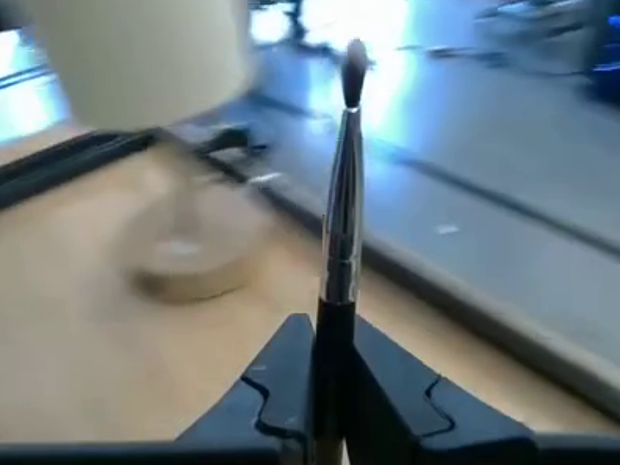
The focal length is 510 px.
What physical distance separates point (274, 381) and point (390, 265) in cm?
38.9

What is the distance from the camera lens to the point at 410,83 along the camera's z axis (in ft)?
9.552

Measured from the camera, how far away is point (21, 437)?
345 millimetres

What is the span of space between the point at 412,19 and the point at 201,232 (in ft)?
11.945

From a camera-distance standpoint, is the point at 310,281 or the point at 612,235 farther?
the point at 612,235

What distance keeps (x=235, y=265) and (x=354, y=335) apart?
0.361m

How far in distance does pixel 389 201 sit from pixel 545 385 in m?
1.705

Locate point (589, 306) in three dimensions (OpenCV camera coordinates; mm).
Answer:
(835, 222, 1561)

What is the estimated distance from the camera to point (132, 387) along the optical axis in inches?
14.82

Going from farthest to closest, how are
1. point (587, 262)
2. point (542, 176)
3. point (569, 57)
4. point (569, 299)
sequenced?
1. point (569, 57)
2. point (542, 176)
3. point (587, 262)
4. point (569, 299)

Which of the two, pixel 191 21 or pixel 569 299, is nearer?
pixel 191 21

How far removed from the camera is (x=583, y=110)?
2539 mm

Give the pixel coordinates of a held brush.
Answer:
(343,199)

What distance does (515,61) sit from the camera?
301.3 centimetres

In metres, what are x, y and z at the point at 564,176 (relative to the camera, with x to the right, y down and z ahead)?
(1.020, -0.225, 2.108)

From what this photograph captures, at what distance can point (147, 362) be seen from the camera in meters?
0.395

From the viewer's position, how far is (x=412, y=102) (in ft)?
8.959

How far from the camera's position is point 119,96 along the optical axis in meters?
0.324
